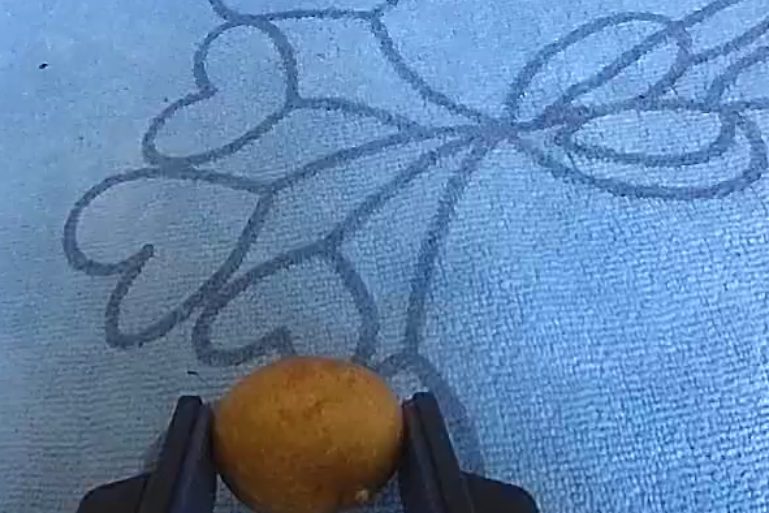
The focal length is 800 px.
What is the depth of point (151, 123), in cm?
21.0
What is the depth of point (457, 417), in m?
0.14
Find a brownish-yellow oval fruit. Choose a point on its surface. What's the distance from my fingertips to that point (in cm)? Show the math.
Where the fingertips would meet: pixel (313, 435), depth: about 12.9 cm
Brownish-yellow oval fruit: pixel (309, 457), depth: about 11.1 cm
Ahead = object depth - fingertip depth = 11.1 - 12.9 = -1.8 cm
Right of the fingertips: about -0.1 cm
Down from the fingertips: about -0.2 cm
Total distance = sqrt(ahead^2 + right^2 + down^2) = sqrt((-1.8)^2 + (-0.1)^2 + (-0.2)^2) = 1.8 cm
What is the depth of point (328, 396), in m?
0.12
